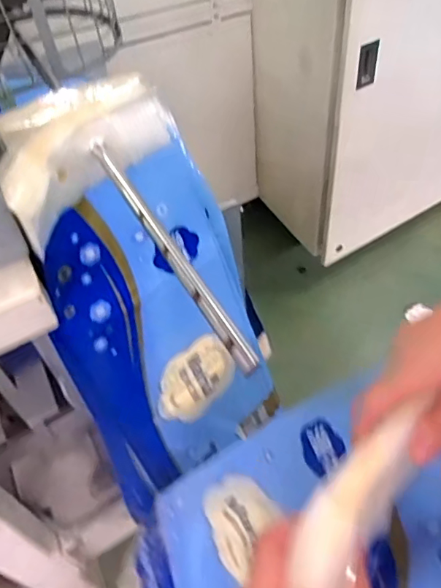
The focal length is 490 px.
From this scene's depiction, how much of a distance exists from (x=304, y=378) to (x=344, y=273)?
378mm

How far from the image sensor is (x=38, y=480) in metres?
0.950

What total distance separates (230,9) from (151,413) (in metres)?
1.058

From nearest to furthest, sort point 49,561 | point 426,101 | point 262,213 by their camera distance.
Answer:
point 49,561, point 426,101, point 262,213

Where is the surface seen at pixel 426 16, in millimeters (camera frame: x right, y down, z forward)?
(641, -862, 1357)

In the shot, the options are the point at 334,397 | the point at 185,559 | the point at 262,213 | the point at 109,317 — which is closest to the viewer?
the point at 334,397

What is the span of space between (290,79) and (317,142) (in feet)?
0.926

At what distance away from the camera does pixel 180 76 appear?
4.645ft

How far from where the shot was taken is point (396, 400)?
0.305m

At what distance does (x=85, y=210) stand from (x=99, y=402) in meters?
0.290

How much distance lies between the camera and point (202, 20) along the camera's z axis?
4.092ft

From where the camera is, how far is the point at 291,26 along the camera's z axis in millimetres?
1266

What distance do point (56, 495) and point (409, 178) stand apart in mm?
1378

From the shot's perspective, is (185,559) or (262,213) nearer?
(185,559)

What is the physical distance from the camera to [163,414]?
2.499 ft

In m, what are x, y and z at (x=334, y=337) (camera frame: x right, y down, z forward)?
(0.393, 0.130, 1.673)

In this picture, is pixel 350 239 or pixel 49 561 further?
pixel 350 239

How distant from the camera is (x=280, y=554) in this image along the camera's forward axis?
289 millimetres

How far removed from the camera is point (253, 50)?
1387 mm

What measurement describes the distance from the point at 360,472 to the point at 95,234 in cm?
39.1

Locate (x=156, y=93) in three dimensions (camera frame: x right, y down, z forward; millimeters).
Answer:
(-79, -258, 603)

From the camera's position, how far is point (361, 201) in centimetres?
158.0

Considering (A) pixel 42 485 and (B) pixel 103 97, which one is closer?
(B) pixel 103 97
